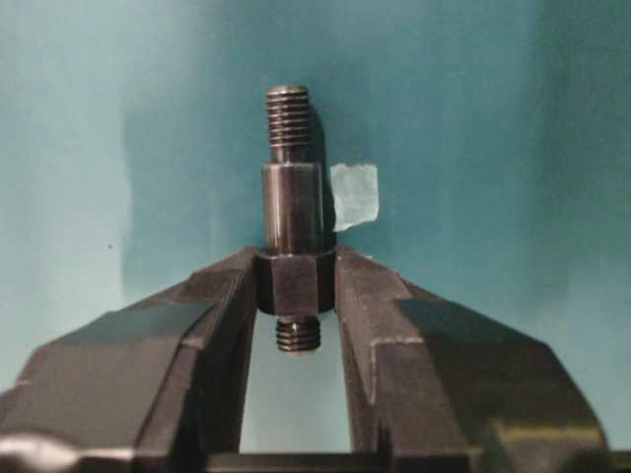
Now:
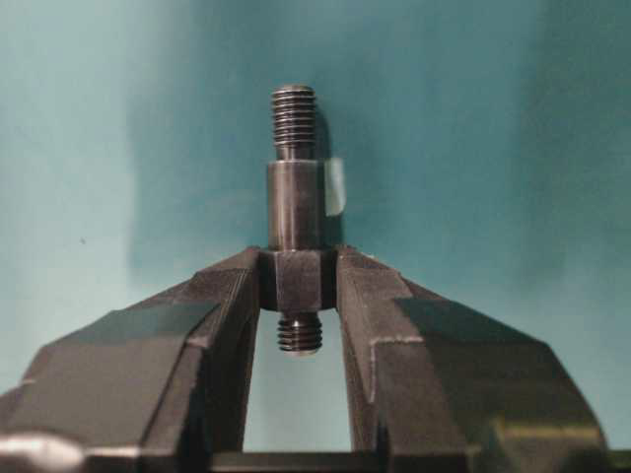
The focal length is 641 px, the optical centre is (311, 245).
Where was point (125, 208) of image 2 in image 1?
[121, 211]
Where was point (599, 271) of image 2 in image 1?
out of view
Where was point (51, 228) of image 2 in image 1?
[45, 230]
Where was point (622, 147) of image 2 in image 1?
out of view
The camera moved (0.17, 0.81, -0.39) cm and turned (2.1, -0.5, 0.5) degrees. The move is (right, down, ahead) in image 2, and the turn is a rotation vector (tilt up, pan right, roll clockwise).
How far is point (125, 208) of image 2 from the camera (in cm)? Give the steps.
Match in image 1: (121, 211)
Lens distortion: small
Without the rotation = (121, 211) rotated by (-2.1, 0.5, -0.5) degrees = (127, 236)
Parallax in y = 236 − 208 = 28 px
Pixels from centre = 236 − 245 = -9 px
Depth = (focal length × move down − pixels from centre × move ahead) / parallax = (641 × 0.81 − (-9) × (-0.39)) / 28 = (519.21 − 3.51) / 28 = 515.7 / 28 = 18.4 cm
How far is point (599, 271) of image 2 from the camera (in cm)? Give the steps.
Match in image 1: out of view, so can't triangulate
Depth by eye ≈ 18.5 cm
